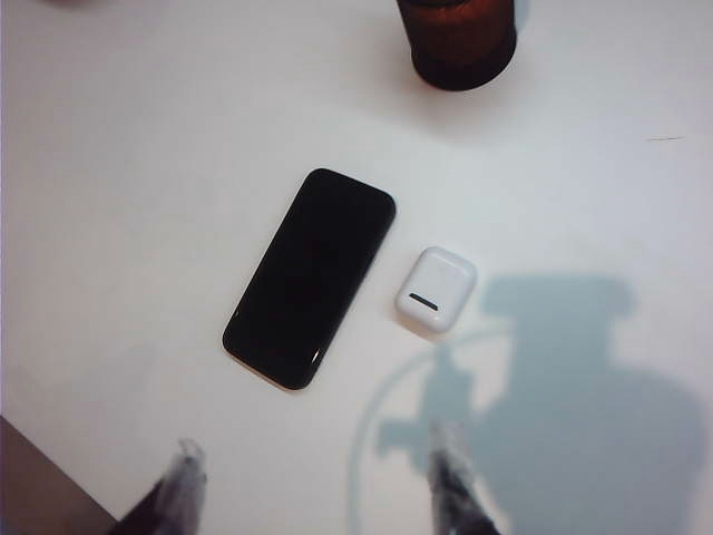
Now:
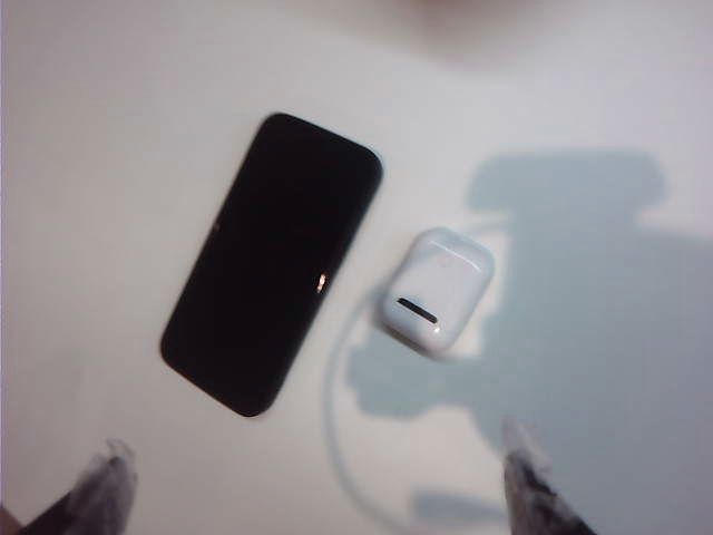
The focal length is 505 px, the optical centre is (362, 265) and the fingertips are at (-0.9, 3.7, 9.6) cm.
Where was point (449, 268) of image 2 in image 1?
[445, 272]
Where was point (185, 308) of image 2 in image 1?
[247, 307]
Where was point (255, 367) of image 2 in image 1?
[301, 350]
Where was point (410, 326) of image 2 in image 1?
[418, 313]
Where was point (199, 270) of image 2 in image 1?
[260, 277]
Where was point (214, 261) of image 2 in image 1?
[271, 270]
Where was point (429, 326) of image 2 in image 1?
[432, 312]
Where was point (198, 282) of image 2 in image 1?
[259, 286]
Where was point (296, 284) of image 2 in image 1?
[333, 289]
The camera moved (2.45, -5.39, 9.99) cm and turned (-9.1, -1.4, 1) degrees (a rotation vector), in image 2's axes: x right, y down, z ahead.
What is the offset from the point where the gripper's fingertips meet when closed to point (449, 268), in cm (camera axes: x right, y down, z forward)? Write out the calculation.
Same point in image 1: (445, 272)
Lens distortion: small
Without the rotation = (445, 272) rotated by (9.1, 1.4, -1) degrees = (458, 190)
Parallax in y = 190 - 268 = -78 px
Pixels from centre = 190 - 265 = -75 px
Depth = (focal length · move down - pixels from centre · move ahead) / parallax = (505 · (-5.39) - (-75) · 9.99) / (-78) = (-2721.95 - (-749.25)) / (-78) = -1972.7 / (-78) = 25.3 cm
Right of the camera = (x - centre x) · depth / focal length = (449 - 362) · 25.3 / 505 = 4.4 cm
Down from the camera = (y - centre y) · depth / focal length = (268 - 265) · 25.3 / 505 = 0.2 cm
From the fingertips = (right, down, depth) - fingertips = (4.4, 0.2, 25.3) - (-0.9, 3.7, 9.6) = (5.3, -3.5, 15.7) cm
Would the fingertips close on that exact spot? no
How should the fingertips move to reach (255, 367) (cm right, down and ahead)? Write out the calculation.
Same point in image 1: (301, 350)
Lens distortion: small
Without the rotation = (301, 350) rotated by (9.1, 1.4, -1) degrees = (315, 270)
Parallax in y = 270 - 367 = -97 px
Pixels from centre = 270 - 265 = 5 px
Depth = (focal length · move down - pixels from centre · move ahead) / parallax = (505 · (-5.39) - 5 · 9.99) / (-97) = (-2721.95 - 49.95) / (-97) = -2771.9 / (-97) = 28.6 cm
Right of the camera = (x - centre x) · depth / focal length = (255 - 362) · 28.6 / 505 = -6.1 cm
Down from the camera = (y - centre y) · depth / focal length = (367 - 265) · 28.6 / 505 = 5.8 cm
From the fingertips = (right, down, depth) - fingertips = (-6.1, 5.8, 28.6) - (-0.9, 3.7, 9.6) = (-5.2, 2.1, 19.0) cm
Would the fingertips close on that exact spot? no
